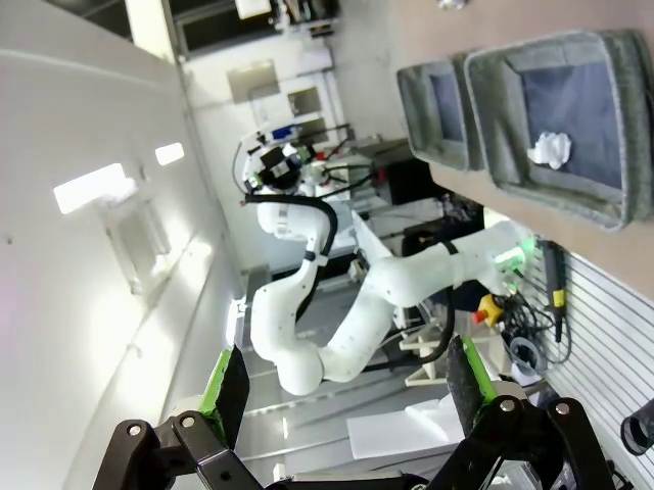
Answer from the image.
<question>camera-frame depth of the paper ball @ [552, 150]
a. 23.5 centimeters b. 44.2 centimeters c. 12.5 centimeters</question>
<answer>b.</answer>
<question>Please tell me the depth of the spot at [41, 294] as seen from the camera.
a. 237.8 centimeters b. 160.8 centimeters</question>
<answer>b.</answer>
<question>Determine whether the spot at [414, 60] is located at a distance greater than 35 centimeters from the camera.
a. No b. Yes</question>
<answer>b.</answer>
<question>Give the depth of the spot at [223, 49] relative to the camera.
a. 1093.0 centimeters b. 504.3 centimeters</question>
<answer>b.</answer>
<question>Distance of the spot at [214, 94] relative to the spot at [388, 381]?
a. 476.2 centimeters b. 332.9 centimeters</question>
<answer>a.</answer>
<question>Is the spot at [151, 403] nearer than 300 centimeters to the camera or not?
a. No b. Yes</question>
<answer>b.</answer>
